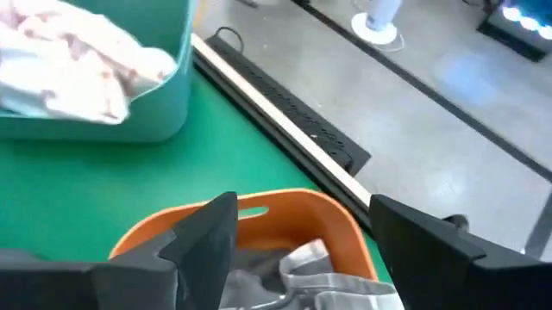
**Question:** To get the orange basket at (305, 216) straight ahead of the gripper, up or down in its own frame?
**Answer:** Down.

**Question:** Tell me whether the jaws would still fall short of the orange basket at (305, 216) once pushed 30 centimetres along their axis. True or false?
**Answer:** False.

